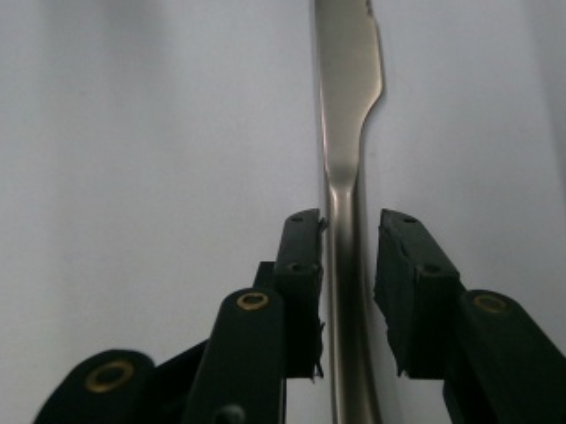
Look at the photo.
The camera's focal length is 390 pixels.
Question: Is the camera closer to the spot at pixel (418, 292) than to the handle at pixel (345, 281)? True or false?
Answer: True.

